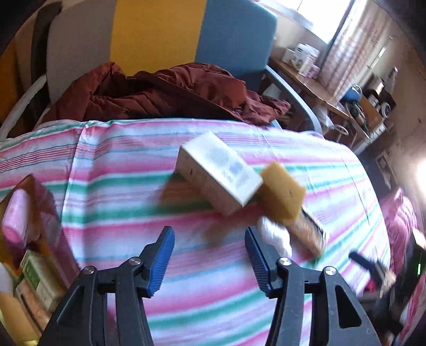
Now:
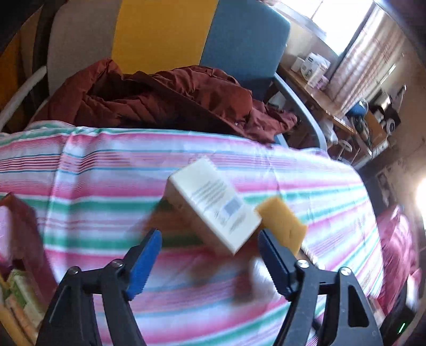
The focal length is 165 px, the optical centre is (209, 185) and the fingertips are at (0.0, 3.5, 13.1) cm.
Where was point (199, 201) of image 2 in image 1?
[208, 162]
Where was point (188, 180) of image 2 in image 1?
[197, 147]
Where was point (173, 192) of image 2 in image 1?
[184, 161]
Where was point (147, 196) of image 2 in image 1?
[160, 170]
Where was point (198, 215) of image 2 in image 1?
[207, 175]
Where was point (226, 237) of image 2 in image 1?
[234, 191]
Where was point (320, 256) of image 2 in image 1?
[324, 223]
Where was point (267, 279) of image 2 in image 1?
[275, 234]
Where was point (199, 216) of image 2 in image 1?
[208, 175]
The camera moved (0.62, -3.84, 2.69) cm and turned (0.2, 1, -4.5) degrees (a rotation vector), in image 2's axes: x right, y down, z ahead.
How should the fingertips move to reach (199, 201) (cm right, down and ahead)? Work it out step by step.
In image 1: (208, 162)
Lens distortion: small
With the camera's turn undone = (208, 162) rotated by (-0.2, -1, 4.5) degrees = (207, 162)
Disparity in y = 162 − 201 = -39 px
Pixels from centre = 162 − 185 = -23 px
Depth = (focal length × move down − pixels from centre × move ahead) / disparity = (165 × (-3.84) − (-23) × 2.69) / (-39) = (-633.6 − (-61.87)) / (-39) = -571.73 / (-39) = 14.7 cm
Right of the camera = (x − centre x) × depth / focal length = (199 − 209) × 14.7 / 165 = -0.9 cm
Down from the camera = (y − centre y) × depth / focal length = (201 − 185) × 14.7 / 165 = 1.4 cm
From the fingertips = (right, down, depth) − fingertips = (-0.9, 1.4, 14.7) − (0.0, 3.5, 13.1) = (-0.9, -2.1, 1.6) cm
Between the fingers? no
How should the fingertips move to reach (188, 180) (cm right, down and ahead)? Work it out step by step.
In image 1: (197, 147)
Lens distortion: small
With the camera's turn undone = (197, 147) rotated by (-0.2, -1, 4.5) degrees = (197, 147)
Disparity in y = 147 − 180 = -33 px
Pixels from centre = 147 − 185 = -38 px
Depth = (focal length × move down − pixels from centre × move ahead) / disparity = (165 × (-3.84) − (-38) × 2.69) / (-33) = (-633.6 − (-102.22)) / (-33) = -531.38 / (-33) = 16.1 cm
Right of the camera = (x − centre x) × depth / focal length = (188 − 209) × 16.1 / 165 = -2.0 cm
Down from the camera = (y − centre y) × depth / focal length = (180 − 185) × 16.1 / 165 = -0.5 cm
From the fingertips = (right, down, depth) − fingertips = (-2.0, -0.5, 16.1) − (0.0, 3.5, 13.1) = (-2.0, -4.0, 3.0) cm
Between the fingers? no
